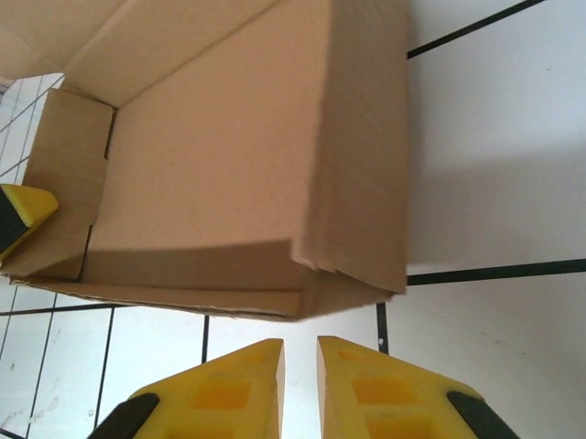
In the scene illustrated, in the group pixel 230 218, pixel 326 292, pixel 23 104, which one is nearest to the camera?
pixel 326 292

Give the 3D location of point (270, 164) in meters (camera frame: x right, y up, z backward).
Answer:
(-0.011, 0.030, -0.184)

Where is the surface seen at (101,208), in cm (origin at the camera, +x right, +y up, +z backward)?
(-15.5, 1.2, -29.1)

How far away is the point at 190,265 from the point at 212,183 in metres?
0.049

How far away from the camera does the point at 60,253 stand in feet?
0.892

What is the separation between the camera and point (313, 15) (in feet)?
0.644

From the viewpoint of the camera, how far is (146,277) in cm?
22.7

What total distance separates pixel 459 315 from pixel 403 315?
0.78 inches

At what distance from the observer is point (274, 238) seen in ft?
0.551

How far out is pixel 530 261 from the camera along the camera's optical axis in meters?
0.115

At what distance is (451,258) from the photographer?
0.129 metres

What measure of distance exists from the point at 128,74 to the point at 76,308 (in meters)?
0.190

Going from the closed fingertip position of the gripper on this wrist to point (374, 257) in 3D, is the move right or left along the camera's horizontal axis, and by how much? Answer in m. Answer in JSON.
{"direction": "right", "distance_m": 0.023}

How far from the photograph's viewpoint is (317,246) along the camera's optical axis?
95mm

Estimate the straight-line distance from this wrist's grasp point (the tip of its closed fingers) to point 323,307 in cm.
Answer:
1.4

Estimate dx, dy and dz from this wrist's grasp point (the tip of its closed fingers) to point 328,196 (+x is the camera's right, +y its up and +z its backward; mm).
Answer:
(8, 42, -8)

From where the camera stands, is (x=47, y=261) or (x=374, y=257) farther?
(x=47, y=261)

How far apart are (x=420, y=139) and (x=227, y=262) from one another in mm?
107

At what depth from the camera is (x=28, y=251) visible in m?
0.258

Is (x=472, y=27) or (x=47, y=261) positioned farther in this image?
(x=47, y=261)

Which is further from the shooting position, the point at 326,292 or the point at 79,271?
the point at 79,271

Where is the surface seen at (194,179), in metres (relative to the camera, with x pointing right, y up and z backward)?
(-0.060, 0.027, -0.222)

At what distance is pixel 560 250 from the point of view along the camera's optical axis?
111 mm

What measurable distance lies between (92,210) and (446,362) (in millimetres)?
276

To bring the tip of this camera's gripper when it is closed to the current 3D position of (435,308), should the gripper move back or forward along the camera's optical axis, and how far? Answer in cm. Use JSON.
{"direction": "forward", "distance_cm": 3.5}

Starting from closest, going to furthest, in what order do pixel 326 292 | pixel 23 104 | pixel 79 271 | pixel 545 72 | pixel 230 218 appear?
1. pixel 326 292
2. pixel 545 72
3. pixel 230 218
4. pixel 79 271
5. pixel 23 104

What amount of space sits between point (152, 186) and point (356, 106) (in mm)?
180
